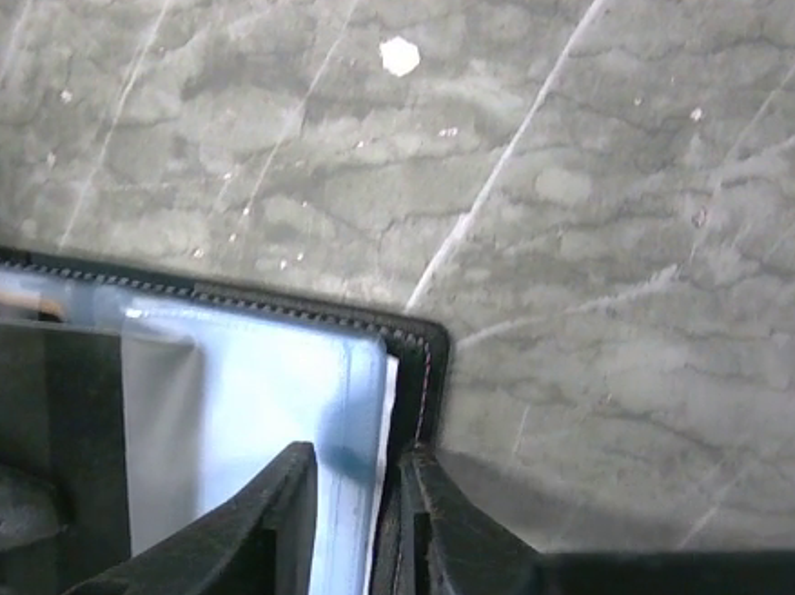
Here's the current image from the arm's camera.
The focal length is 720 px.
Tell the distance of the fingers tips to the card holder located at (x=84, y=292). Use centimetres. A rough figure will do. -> 8
